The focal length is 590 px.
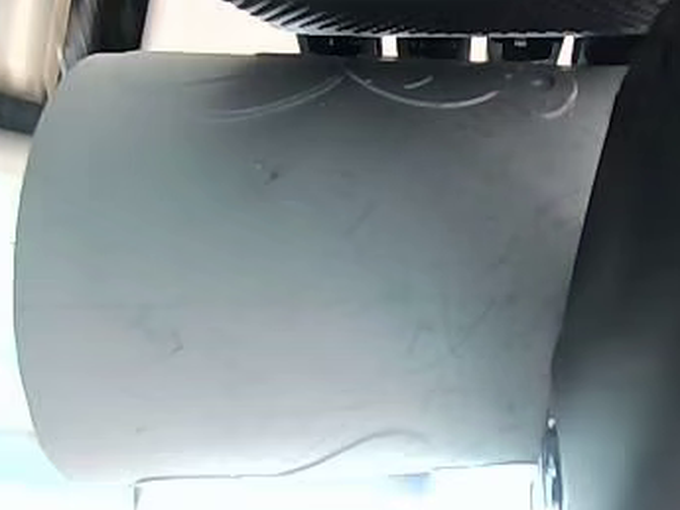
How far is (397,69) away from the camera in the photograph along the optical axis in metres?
0.085

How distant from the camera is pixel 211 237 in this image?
0.263ft

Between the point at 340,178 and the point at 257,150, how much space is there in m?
0.012

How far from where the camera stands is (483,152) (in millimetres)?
77

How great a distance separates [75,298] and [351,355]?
0.117 ft

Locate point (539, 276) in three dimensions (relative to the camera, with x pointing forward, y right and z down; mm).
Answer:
(73, 26, 3)

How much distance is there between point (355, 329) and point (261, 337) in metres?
0.012

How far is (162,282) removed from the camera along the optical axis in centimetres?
8.2

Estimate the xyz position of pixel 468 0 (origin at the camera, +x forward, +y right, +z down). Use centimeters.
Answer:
(6.0, 1.3, -2.7)

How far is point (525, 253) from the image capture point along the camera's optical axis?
73 millimetres

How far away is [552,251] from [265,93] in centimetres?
4.6

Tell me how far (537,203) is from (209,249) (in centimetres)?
4.3

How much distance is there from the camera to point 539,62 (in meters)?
0.088

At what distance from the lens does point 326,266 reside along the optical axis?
0.077 m

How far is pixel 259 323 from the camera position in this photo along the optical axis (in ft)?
0.261

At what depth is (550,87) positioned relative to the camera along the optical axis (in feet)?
0.260

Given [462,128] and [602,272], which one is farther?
[462,128]

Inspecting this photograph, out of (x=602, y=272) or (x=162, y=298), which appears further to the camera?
(x=162, y=298)

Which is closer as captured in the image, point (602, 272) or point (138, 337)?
point (602, 272)

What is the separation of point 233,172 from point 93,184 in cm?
1.8

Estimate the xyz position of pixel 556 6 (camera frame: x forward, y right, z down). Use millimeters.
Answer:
(64, 25, -29)
